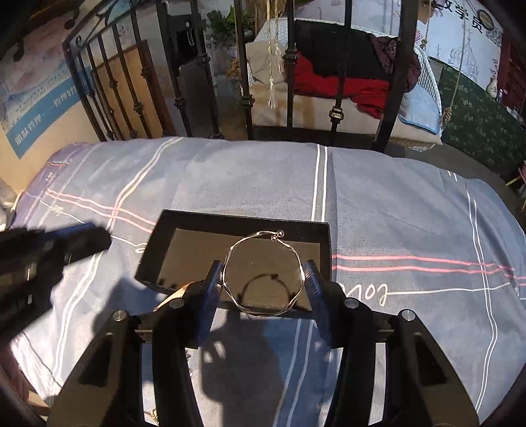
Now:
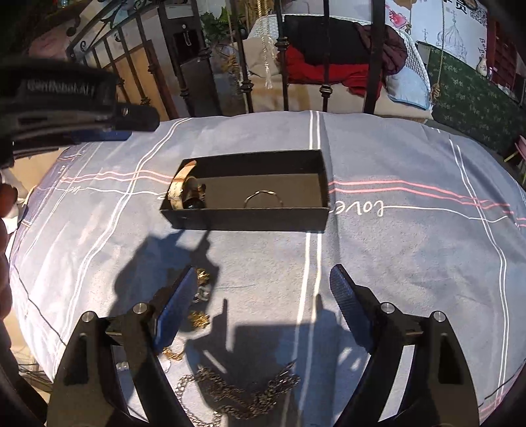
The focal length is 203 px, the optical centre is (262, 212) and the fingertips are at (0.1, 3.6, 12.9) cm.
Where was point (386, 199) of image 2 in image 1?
[392, 282]
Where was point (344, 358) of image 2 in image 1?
out of view
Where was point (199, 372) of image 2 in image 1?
out of view
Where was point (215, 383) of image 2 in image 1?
out of view
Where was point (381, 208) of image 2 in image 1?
[384, 295]
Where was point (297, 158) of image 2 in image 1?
[298, 227]
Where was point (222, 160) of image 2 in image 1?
[207, 218]
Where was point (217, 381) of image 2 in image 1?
out of view
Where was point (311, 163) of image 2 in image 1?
[315, 234]
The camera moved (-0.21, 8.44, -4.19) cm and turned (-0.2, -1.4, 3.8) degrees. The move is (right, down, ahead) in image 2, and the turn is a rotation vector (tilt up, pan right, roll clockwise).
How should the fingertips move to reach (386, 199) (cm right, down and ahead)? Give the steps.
In image 1: (392, 282)
Lens distortion: too large to triangulate
Depth ≈ 22.4 cm
Right of the camera ≈ 15.8 cm
Down from the camera ≈ -1.7 cm
Offset = (right, down, depth) − fingertips = (15.8, -1.7, 22.4) − (0.1, 3.6, 12.9) = (15.7, -5.3, 9.5) cm
Between the fingers? no
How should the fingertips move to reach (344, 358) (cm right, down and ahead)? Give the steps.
In image 1: out of view, so can't triangulate
Depth ≈ 13.1 cm
Right of the camera ≈ 7.1 cm
Down from the camera ≈ 12.6 cm
Offset = (right, down, depth) − fingertips = (7.1, 12.6, 13.1) − (0.1, 3.6, 12.9) = (7.0, 9.0, 0.2) cm
Between the fingers? no
